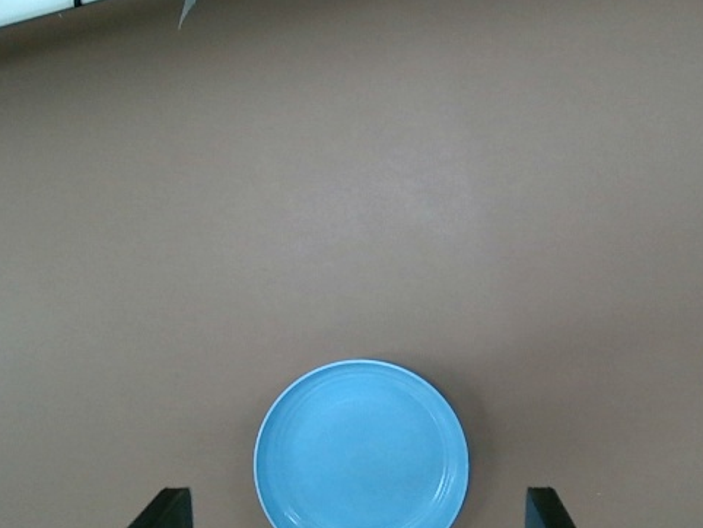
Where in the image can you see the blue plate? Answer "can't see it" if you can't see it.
(360, 464)
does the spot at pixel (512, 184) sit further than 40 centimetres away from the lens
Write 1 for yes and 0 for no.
1
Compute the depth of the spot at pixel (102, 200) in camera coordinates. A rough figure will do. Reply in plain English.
The camera's distance to the spot at pixel (102, 200) comes out to 57 centimetres.
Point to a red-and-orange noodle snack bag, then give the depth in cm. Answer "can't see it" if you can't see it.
can't see it
